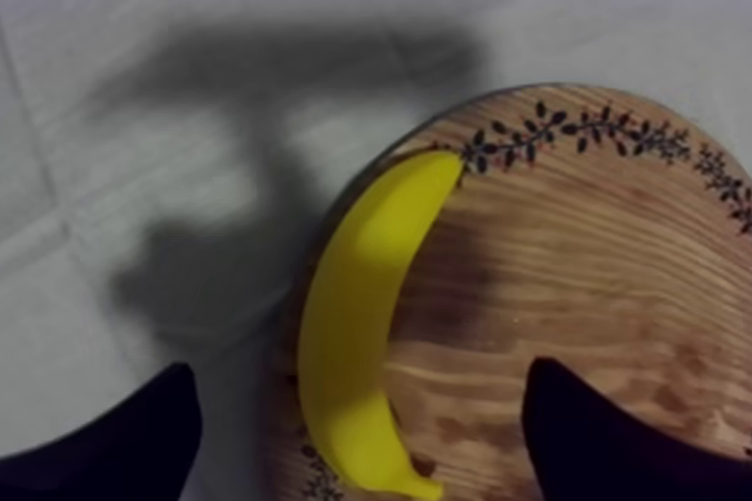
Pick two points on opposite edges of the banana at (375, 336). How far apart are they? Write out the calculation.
Actual span: about 12.0 cm
Opposite edges: (366, 489), (385, 172)
Span in pixels = sqrt((385 - 366)^2 + (489 - 172)^2) = 318 px
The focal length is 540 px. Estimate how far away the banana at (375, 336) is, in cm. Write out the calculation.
Distance = focal length * actual span / span in pixels = 540 * 12.0 / 318 = 20.4 cm
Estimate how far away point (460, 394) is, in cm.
23.2
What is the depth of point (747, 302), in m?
0.25
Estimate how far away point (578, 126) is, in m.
0.23
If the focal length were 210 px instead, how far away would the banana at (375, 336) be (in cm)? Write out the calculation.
Distance = focal length * actual span / span in pixels = 210 * 12.0 / 318 = 7.9 cm
